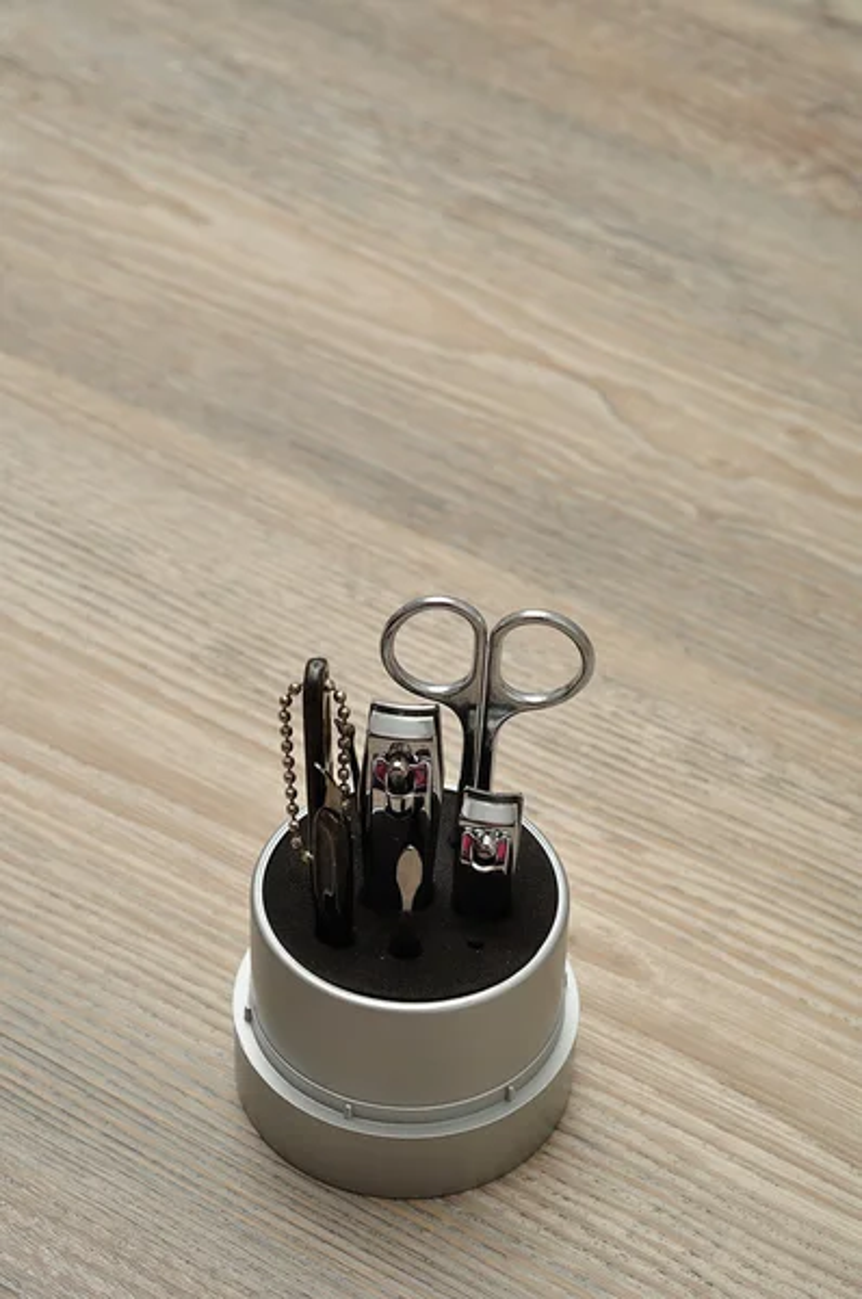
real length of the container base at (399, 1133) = 0.063 m.
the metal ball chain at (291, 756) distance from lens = 0.643 m.
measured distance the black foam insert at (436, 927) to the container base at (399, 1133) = 0.044 m.
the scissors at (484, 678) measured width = 0.040 m.
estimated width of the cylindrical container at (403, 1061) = 0.066 m.
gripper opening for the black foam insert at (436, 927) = 0.055 m.
